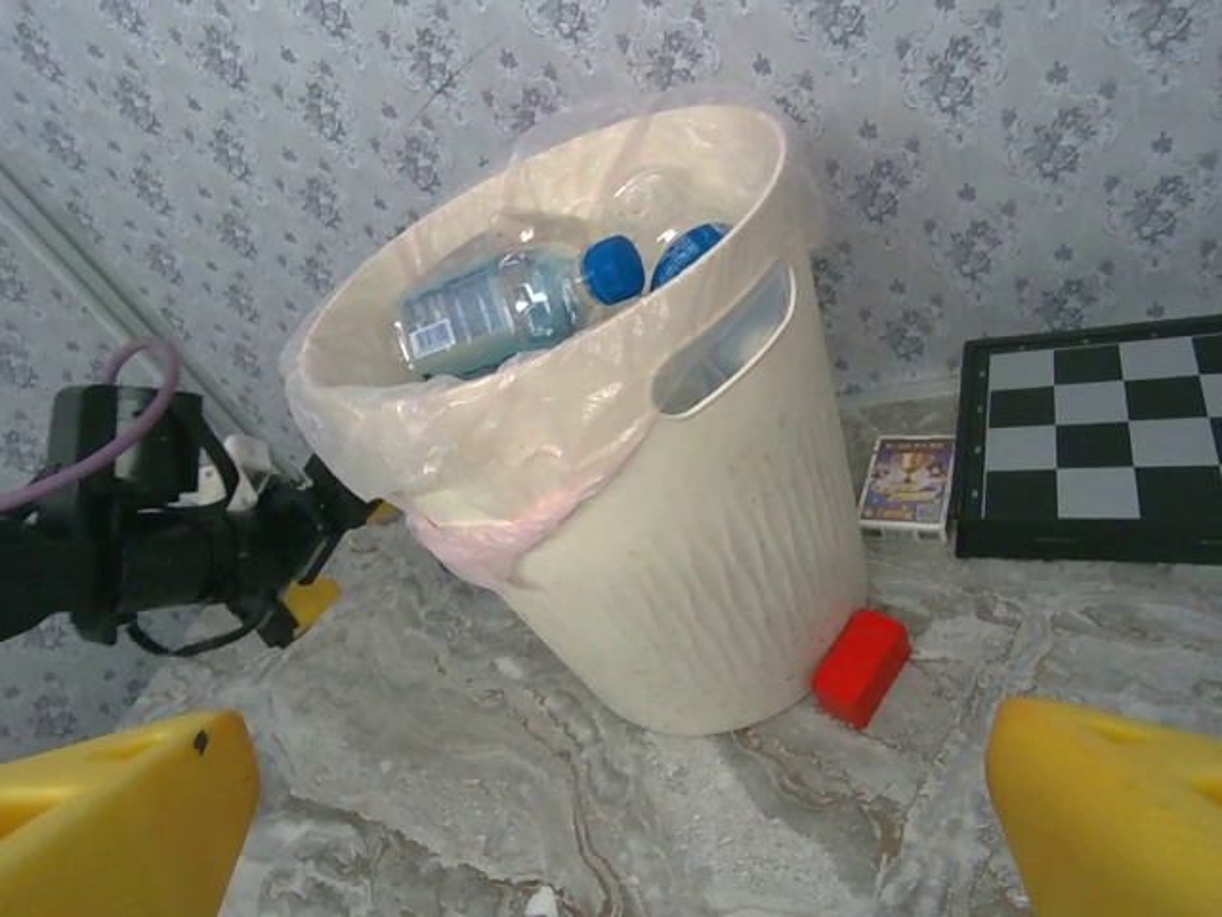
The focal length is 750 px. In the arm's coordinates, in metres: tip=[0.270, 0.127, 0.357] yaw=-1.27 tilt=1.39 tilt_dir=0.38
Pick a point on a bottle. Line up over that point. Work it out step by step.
Bottle: pixel (527, 297)
Spot straight below the gripper: below the image
Gap right in the image ≈ -0.072 m
Gap up in the image ≈ 0.309 m
Image right, in the arm's axes = (cos(yaw), sin(yaw)) = (cos(-1.27), sin(-1.27)) = (0.296, -0.955)
Image up, in the arm's axes = (-sin(yaw), cos(yaw)) = (0.955, 0.296)
Move = gap right · image right + gap up · image up = -0.072 · (0.296, -0.955) + 0.309 · (0.955, 0.296) = (0.274, 0.160) m
Goal = tip + move = (0.270, 0.127) + (0.274, 0.160) = (0.544, 0.287) m
Length of the move = √(0.274² + 0.160²) = 0.317 m
Lined up before the move (within 0.02 m)? 0.317 ≥ 0.02, so no
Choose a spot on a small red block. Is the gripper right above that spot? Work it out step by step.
Small red block: pixel (860, 669)
Spot straight below the gripper: below the image
Gap right in the image ≈ 0.022 m
Gap up in the image ≈ 0.216 m
Image right, in the arm's axes = (cos(yaw), sin(yaw)) = (cos(-1.27), sin(-1.27)) = (0.296, -0.955)
Image up, in the arm's axes = (-sin(yaw), cos(yaw)) = (0.955, 0.296)
Move = gap right · image right + gap up · image up = 0.022 · (0.296, -0.955) + 0.216 · (0.955, 0.296) = (0.213, 0.043) m
Goal = tip + move = (0.270, 0.127) + (0.213, 0.043) = (0.483, 0.170) m
Length of the move = √(0.213² + 0.043²) = 0.217 m
Lined up (within 0.02 m)? 0.217 ≥ 0.02, so no
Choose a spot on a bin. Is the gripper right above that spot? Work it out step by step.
Bin: pixel (694, 587)
Spot straight below the gripper: below the image
Gap right in the image ≈ -0.038 m
Gap up in the image ≈ 0.201 m
Image right, in the arm's axes = (cos(yaw), sin(yaw)) = (cos(-1.27), sin(-1.27)) = (0.296, -0.955)
Image up, in the arm's axes = (-sin(yaw), cos(yaw)) = (0.955, 0.296)
Move = gap right · image right + gap up · image up = -0.038 · (0.296, -0.955) + 0.201 · (0.955, 0.296) = (0.181, 0.096) m
Goal = tip + move = (0.270, 0.127) + (0.181, 0.096) = (0.451, 0.223) m
Length of the move = √(0.181² + 0.096²) = 0.205 m
Lined up (within 0.02 m)? 0.205 ≥ 0.02, so no
